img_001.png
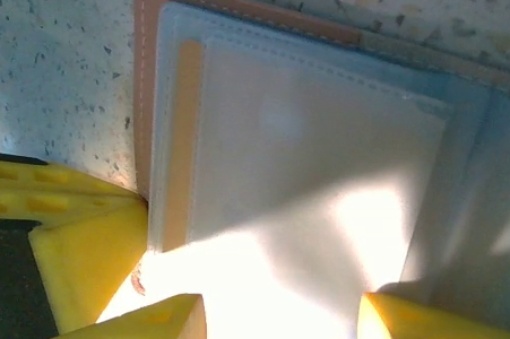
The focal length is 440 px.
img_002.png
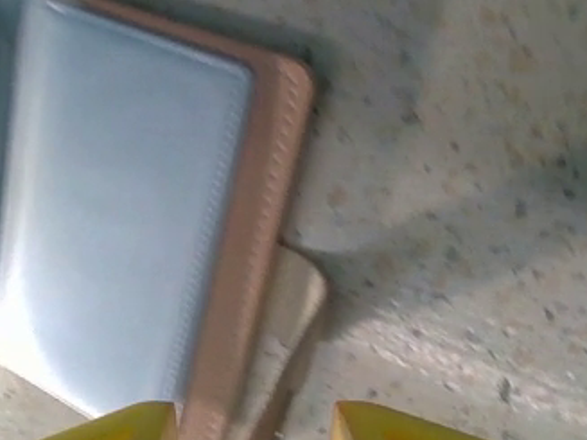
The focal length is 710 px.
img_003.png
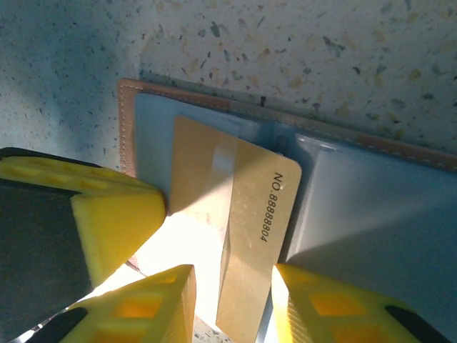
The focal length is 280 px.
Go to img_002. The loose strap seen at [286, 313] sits 0.065 m from the gripper's fingertips.
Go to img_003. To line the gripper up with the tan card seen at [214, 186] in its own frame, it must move 0.023 m up.
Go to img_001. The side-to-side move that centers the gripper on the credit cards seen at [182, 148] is 0.026 m left.
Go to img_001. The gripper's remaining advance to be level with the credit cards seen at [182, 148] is 0.035 m.
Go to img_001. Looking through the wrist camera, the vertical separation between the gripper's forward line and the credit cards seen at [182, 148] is 0.022 m up.
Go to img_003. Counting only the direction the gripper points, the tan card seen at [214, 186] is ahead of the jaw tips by 0.022 m.
